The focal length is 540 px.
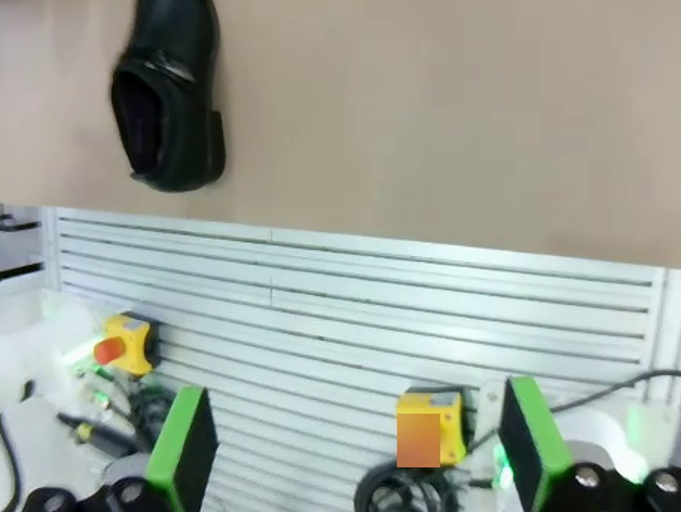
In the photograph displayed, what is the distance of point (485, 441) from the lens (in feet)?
1.980

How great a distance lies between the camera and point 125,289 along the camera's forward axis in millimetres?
846

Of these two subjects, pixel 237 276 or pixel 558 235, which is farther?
pixel 237 276

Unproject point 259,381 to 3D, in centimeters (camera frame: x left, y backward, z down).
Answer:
(11.8, -76.3, 18.3)

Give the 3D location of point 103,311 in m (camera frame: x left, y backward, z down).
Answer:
(0.415, -0.879, 0.099)

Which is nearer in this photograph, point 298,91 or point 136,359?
point 298,91

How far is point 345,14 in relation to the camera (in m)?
0.458

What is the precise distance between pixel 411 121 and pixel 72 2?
49.9cm

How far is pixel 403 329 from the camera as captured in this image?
0.647 m

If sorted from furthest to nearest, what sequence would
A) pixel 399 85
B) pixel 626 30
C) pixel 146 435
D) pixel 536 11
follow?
pixel 146 435 → pixel 399 85 → pixel 536 11 → pixel 626 30

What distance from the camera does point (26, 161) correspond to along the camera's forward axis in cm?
69.7

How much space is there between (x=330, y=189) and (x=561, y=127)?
21.5 centimetres

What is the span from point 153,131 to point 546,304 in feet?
1.468

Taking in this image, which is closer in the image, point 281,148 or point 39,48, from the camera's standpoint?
point 281,148

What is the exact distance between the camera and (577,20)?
377 millimetres

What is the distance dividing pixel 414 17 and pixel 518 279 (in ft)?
0.998

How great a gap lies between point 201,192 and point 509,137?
0.324 m

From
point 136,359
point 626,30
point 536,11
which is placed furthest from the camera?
point 136,359

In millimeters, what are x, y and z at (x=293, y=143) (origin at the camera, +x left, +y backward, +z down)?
(45, -506, -107)

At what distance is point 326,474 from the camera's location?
746 millimetres

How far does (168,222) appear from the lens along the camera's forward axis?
0.776 meters

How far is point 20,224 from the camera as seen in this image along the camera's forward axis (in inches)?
85.34

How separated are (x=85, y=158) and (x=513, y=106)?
52.2cm
